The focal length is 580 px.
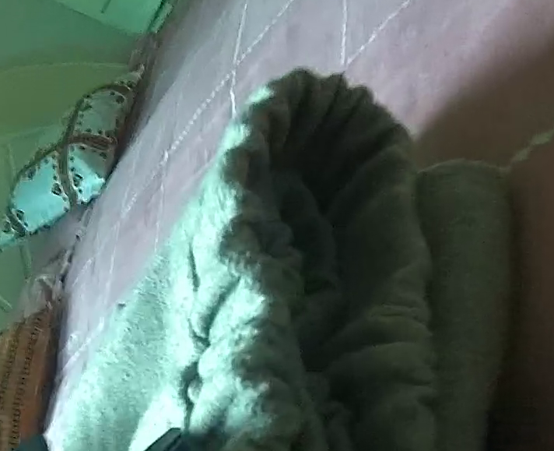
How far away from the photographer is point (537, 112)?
0.160 meters

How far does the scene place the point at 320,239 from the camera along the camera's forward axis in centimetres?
14.4

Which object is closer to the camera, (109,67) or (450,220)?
(450,220)

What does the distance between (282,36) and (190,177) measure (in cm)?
14.7

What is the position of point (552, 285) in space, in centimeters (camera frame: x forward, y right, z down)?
(12.8, 6.6, 1.3)

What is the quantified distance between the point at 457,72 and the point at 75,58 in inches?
76.69

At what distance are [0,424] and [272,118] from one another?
0.830 metres

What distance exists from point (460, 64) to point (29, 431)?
0.812 metres

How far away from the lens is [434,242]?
0.443 ft

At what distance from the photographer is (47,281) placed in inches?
41.30

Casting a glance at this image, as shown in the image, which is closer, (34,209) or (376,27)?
(376,27)

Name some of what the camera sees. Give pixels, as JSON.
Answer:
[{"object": "bunched waistband", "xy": [322, 273]}]

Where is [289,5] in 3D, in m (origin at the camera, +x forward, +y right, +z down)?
(0.467, 0.008, -0.187)

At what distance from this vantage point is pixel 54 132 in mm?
1213

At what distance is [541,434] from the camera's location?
111 mm

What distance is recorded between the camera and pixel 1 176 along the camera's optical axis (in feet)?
4.947

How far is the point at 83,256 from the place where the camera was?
3.017 feet

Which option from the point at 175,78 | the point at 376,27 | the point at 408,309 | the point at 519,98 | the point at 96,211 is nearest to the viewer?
the point at 408,309
